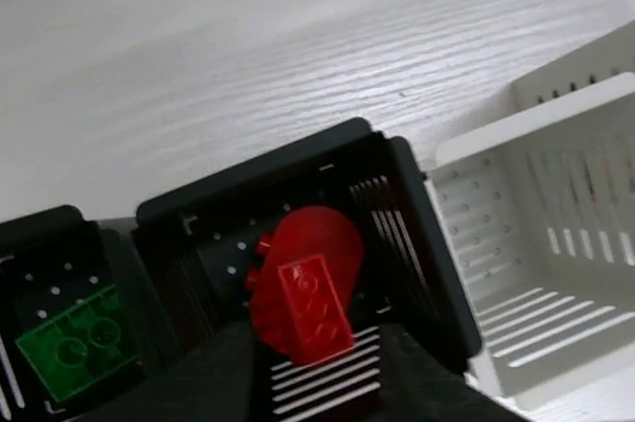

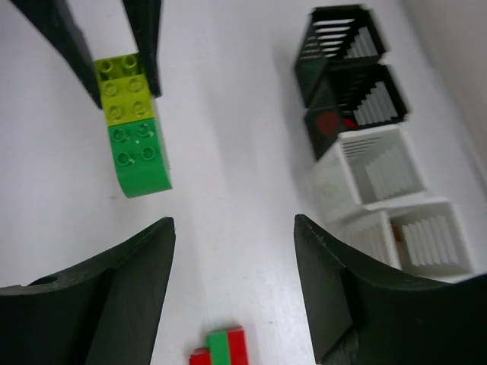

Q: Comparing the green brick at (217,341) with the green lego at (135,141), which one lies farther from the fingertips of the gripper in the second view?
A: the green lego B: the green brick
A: B
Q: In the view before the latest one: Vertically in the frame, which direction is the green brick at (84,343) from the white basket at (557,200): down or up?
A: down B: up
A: A
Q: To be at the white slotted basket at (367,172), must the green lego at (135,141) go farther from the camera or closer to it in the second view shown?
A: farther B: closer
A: A
